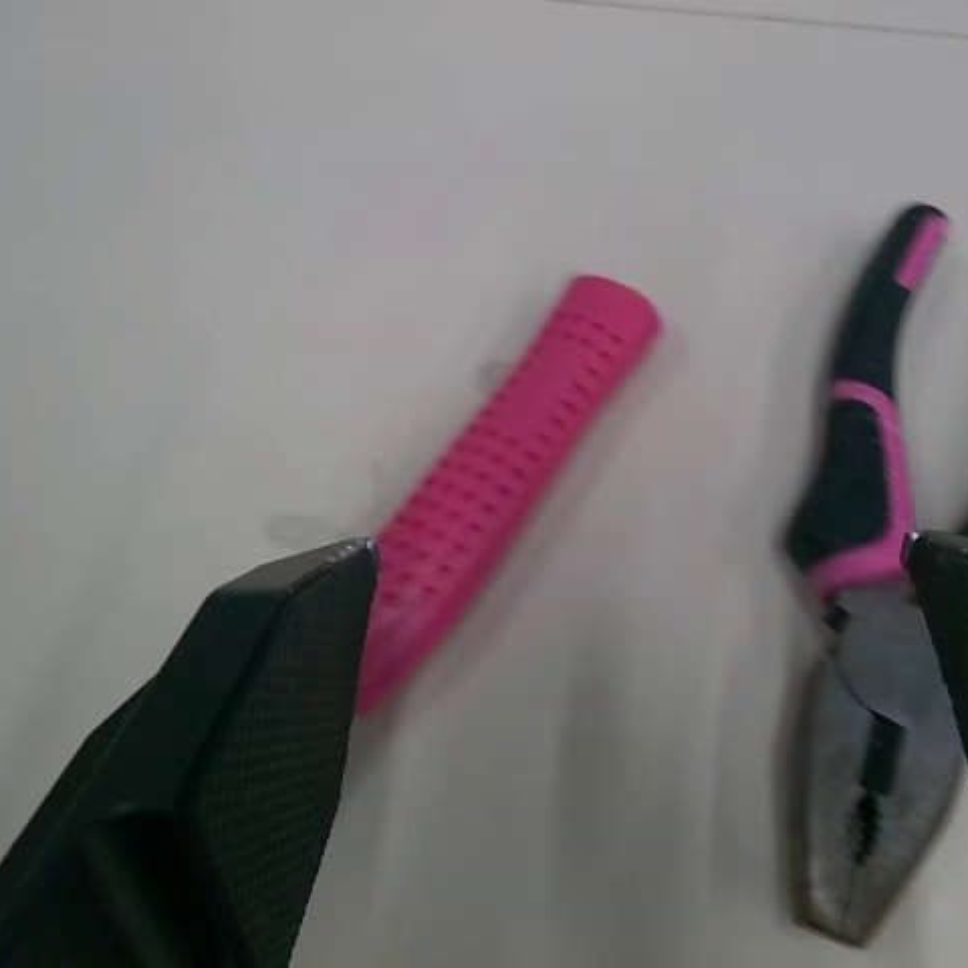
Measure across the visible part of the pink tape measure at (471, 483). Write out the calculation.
Physical size ≈ 2.0 cm
Endpoints: (438, 460), (523, 519)
Size in the image = √((523 - 438)² + (519 - 460)²) = 103 px
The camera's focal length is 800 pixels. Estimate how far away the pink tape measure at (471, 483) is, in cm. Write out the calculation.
Distance from the camera = focal length · physical size / size in the image = 800 · 2.0 / 103 = 15.5 cm
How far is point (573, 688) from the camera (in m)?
0.147
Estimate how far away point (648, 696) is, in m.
0.146
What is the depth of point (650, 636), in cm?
15.1
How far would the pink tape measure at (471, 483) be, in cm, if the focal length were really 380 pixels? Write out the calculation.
Distance from the camera = focal length · physical size / size in the image = 380 · 2.0 / 103 = 7.4 cm
